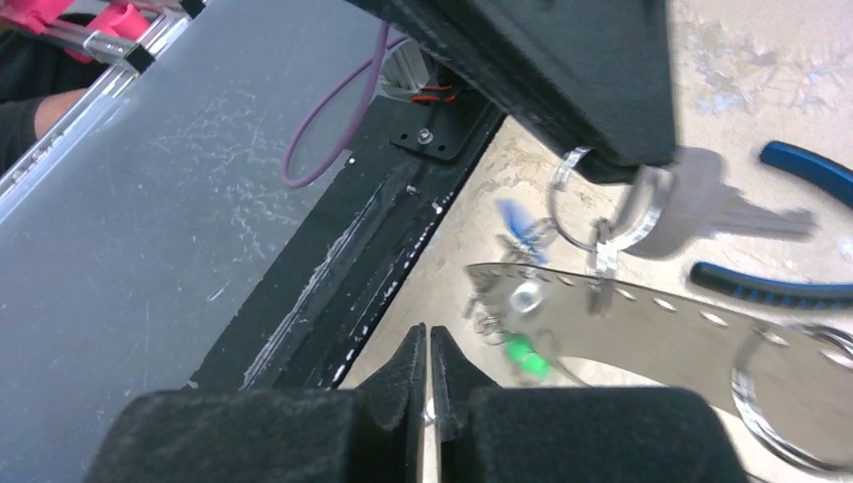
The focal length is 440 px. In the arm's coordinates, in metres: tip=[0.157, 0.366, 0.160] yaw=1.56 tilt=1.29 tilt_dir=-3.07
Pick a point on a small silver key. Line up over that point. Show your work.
Small silver key: pixel (709, 210)
Where the gripper would land: (494, 389)
Gap right in the picture ~ 0.074 m
Gap up in the picture ~ 0.003 m
Picture right, in the arm's axes = (cos(yaw), sin(yaw)) = (cos(1.56), sin(1.56)) = (0.011, 1.000)
Picture up, in the arm's axes = (-sin(yaw), cos(yaw)) = (-1.000, 0.011)
Move = gap right * picture right + gap up * picture up = 0.074 * (0.011, 1.000) + 0.003 * (-1.000, 0.011) = (-0.002, 0.074) m
New position = tip + move = (0.157, 0.366) + (-0.002, 0.074) = (0.155, 0.440) m
Length of the move = sqrt((-0.002)**2 + 0.074**2) = 0.074 m
Already lined up (within 0.02 m)? 0.074 >= 0.02, so no
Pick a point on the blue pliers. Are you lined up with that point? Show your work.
Blue pliers: pixel (780, 294)
Where the gripper would land: (494, 389)
Gap right in the picture ~ 0.166 m
Gap up in the picture ~ 0.041 m
Picture right, in the arm's axes = (cos(yaw), sin(yaw)) = (cos(1.56), sin(1.56)) = (0.011, 1.000)
Picture up, in the arm's axes = (-sin(yaw), cos(yaw)) = (-1.000, 0.011)
Move = gap right * picture right + gap up * picture up = 0.166 * (0.011, 1.000) + 0.041 * (-1.000, 0.011) = (-0.039, 0.166) m
New position = tip + move = (0.157, 0.366) + (-0.039, 0.166) = (0.118, 0.532) m
Length of the move = sqrt((-0.039)**2 + 0.166**2) = 0.171 m
Lined up (within 0.02 m)? 0.171 >= 0.02, so no
